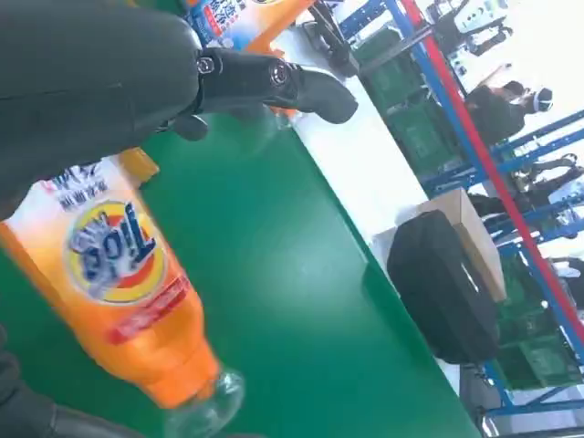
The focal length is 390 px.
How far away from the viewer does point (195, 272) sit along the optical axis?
1.209ft

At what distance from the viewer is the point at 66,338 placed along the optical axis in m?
0.26

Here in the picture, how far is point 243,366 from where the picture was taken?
364 millimetres

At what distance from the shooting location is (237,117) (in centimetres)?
55.6

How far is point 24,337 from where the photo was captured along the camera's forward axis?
0.24 meters

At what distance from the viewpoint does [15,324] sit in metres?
0.24

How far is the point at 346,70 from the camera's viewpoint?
3.298 feet

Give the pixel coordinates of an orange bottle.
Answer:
(115, 286)
